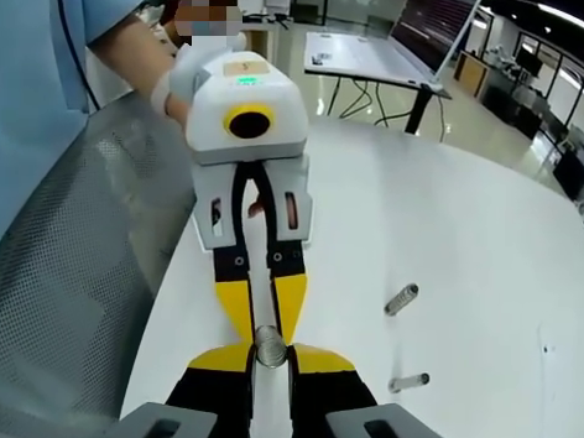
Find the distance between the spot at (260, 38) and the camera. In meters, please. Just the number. 1.891
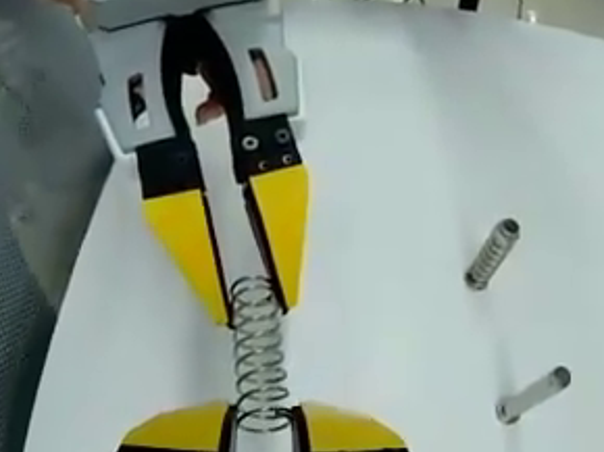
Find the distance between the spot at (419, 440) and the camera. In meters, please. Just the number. 0.210
